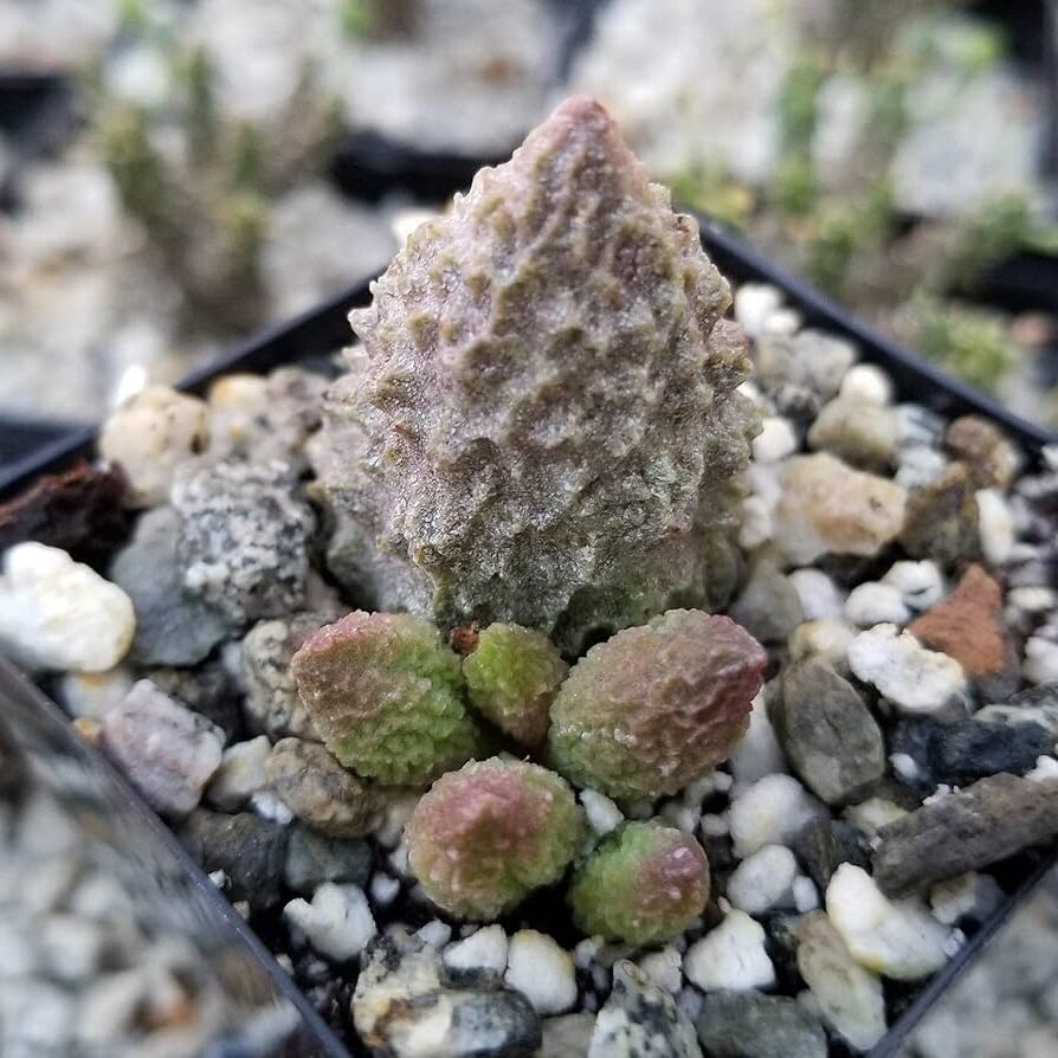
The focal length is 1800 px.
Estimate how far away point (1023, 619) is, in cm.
12.7
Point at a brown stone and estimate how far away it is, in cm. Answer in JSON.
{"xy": [968, 625], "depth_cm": 12.2}
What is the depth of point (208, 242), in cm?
19.4
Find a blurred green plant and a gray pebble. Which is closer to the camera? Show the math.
Blurred green plant: at (211, 180), depth ≈ 20.4 cm
Gray pebble: at (243, 537), depth ≈ 12.3 cm
Comparison: 12.3 < 20.4
Answer: gray pebble
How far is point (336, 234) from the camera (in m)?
0.223
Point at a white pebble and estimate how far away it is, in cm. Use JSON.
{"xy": [885, 928], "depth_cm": 11.0}
